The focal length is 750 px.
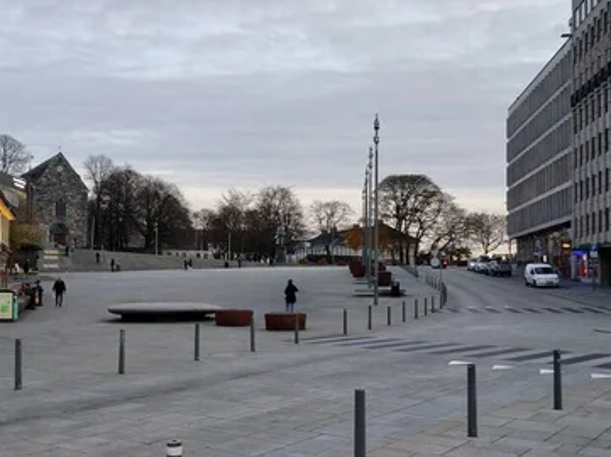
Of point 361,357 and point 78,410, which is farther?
point 361,357

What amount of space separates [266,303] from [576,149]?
38784mm

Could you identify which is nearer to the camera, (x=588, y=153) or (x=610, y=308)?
(x=610, y=308)

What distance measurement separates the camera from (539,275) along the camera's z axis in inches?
2260

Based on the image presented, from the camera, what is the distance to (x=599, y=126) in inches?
2472

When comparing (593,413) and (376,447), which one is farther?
(593,413)

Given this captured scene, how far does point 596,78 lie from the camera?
208ft

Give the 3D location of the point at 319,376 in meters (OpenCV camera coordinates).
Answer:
(0.26, 2.89, 14.48)

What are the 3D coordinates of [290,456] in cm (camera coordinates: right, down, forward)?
(-17, 246, 799)

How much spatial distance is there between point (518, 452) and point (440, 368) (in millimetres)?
7623

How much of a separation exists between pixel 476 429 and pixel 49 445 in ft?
16.6

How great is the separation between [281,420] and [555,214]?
74190 mm

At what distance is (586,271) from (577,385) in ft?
186

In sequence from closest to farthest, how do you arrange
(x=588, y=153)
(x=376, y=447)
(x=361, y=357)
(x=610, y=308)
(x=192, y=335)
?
(x=376, y=447) < (x=361, y=357) < (x=192, y=335) < (x=610, y=308) < (x=588, y=153)

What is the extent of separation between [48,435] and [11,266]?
65297 mm

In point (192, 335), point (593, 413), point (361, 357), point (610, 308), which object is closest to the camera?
point (593, 413)

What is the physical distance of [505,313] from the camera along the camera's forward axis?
117ft

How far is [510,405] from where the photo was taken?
1122 cm

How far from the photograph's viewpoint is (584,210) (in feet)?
221

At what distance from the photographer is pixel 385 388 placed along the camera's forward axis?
1290cm

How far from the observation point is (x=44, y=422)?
9886 millimetres

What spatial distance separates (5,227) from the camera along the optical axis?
52127mm

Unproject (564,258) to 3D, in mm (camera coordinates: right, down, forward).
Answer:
(26245, 3063, 76720)
